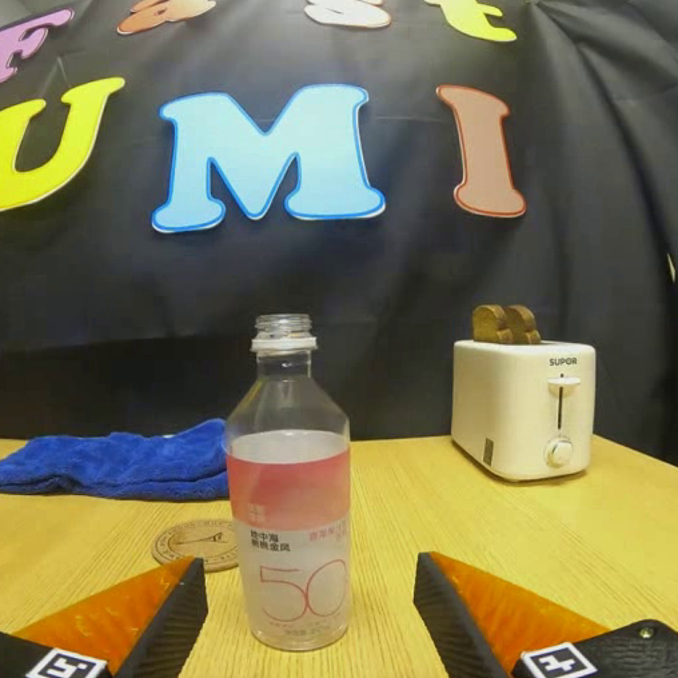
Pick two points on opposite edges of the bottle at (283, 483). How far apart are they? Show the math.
True size: about 5.0 cm
Endpoints: (229, 484), (350, 482)
Apparent size = sqrt((350 - 229)^2 + (484 - 482)^2) = 121 px
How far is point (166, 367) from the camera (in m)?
0.611
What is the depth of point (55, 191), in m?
0.563
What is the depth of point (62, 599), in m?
0.215
